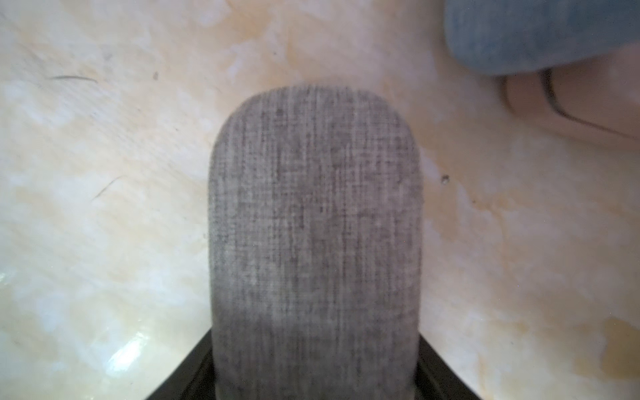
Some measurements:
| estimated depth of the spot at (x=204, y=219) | 3.5 inches |
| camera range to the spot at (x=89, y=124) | 3.3 inches |
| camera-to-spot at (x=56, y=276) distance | 3.6 inches |
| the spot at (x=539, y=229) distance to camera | 3.6 inches |
